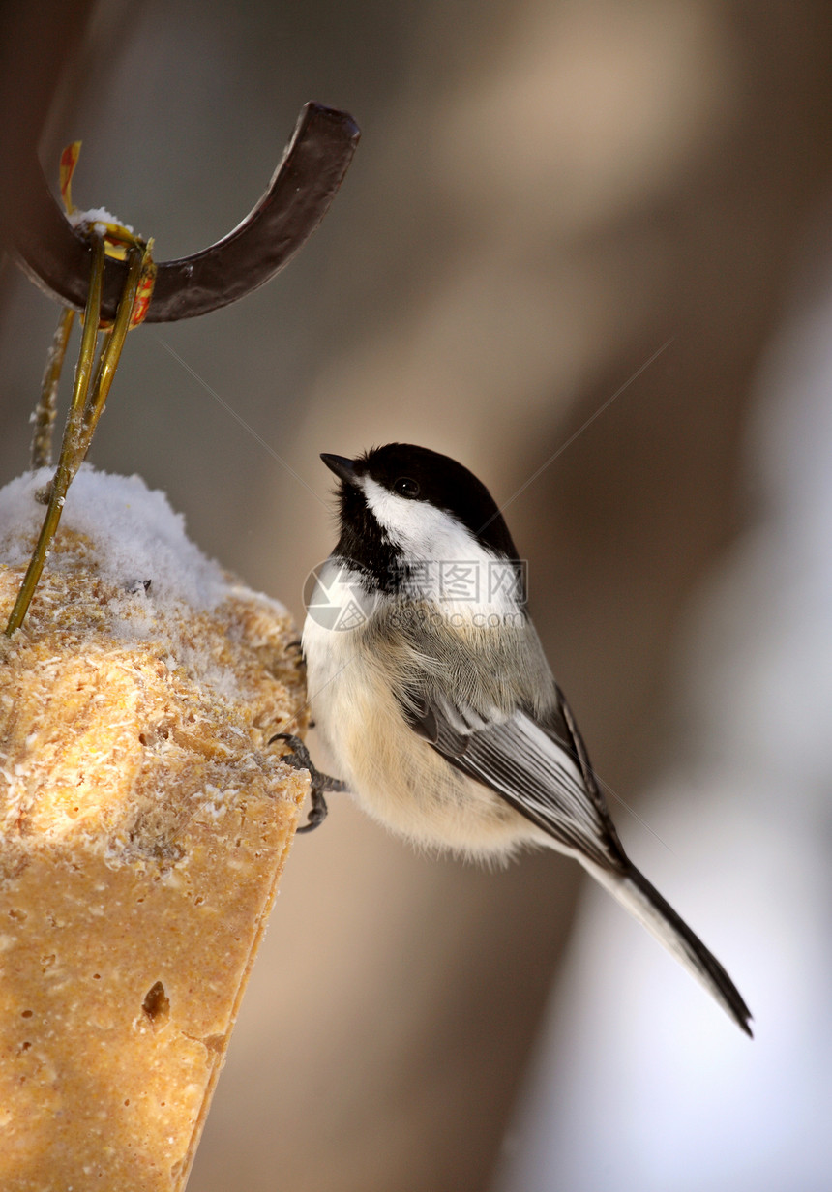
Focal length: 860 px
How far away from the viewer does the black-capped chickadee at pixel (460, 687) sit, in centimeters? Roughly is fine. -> 16 cm
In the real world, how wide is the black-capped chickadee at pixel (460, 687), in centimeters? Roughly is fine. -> 4 cm
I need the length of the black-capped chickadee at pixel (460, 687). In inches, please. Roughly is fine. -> 5 in
